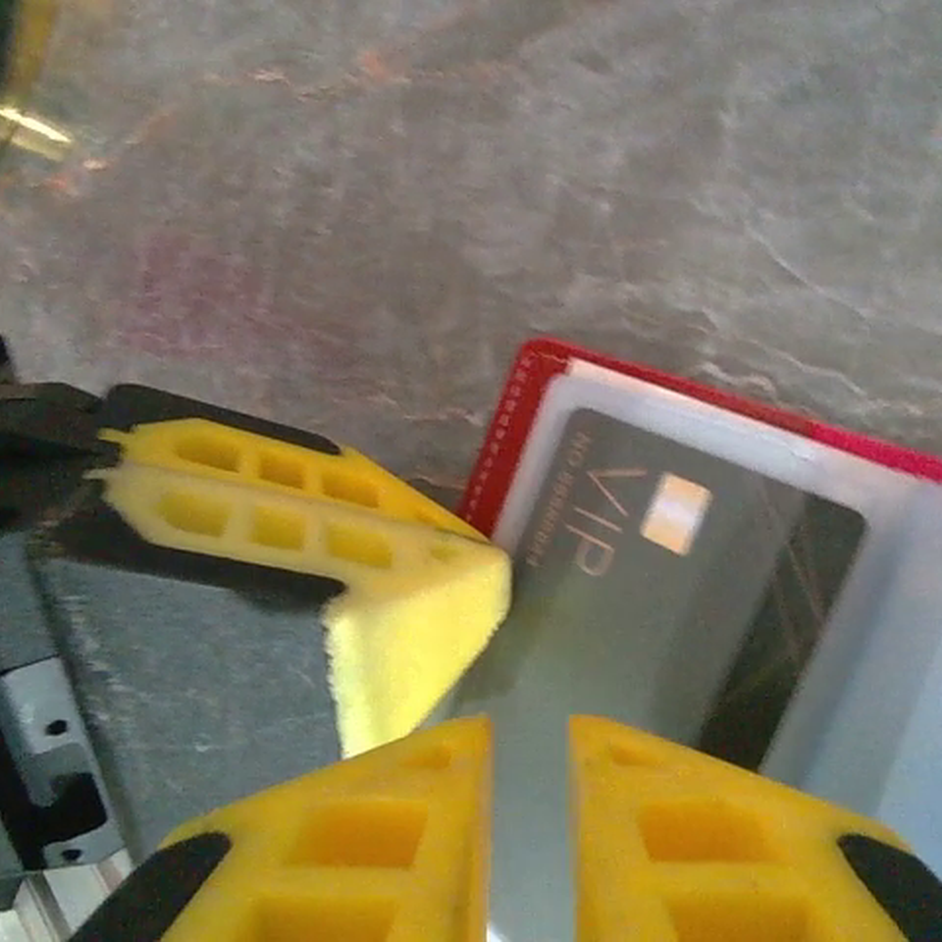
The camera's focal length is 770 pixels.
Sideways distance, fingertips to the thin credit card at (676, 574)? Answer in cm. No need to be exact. 2 cm to the right
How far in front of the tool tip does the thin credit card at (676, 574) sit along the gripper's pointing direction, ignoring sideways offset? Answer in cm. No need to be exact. 3 cm
